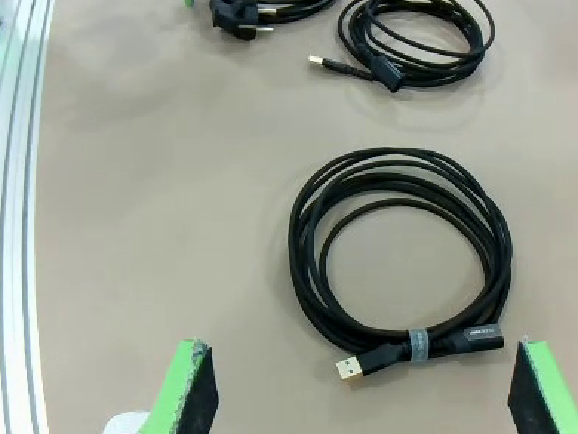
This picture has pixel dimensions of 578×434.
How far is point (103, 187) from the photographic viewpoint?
392mm

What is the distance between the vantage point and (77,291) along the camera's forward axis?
344 millimetres

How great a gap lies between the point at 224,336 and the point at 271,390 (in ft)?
0.15

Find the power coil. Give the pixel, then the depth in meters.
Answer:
[240,17], 0.461 meters

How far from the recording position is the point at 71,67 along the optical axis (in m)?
0.47

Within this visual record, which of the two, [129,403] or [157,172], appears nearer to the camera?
[129,403]

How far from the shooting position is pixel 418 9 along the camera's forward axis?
50.3 cm

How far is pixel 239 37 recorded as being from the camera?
0.47 metres

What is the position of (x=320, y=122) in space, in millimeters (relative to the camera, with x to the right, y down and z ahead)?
(25, -75, 423)

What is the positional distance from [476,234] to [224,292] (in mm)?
177

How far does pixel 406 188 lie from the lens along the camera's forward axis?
0.38 meters

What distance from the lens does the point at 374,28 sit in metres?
0.49

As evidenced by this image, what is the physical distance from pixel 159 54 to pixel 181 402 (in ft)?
1.39

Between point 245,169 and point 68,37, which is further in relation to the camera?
point 68,37

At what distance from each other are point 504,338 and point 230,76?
30.8 centimetres

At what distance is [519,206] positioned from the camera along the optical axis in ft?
1.23

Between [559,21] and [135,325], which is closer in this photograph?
[135,325]

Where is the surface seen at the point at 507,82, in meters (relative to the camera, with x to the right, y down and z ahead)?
(0.197, -0.124, 0.451)
